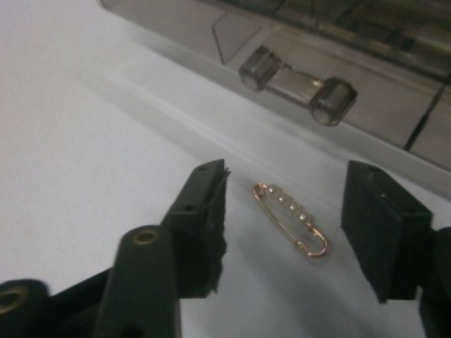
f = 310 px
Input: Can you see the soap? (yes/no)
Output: no
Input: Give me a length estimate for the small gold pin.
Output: approx. 39mm
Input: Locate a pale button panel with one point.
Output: There isn't a pale button panel in this view.
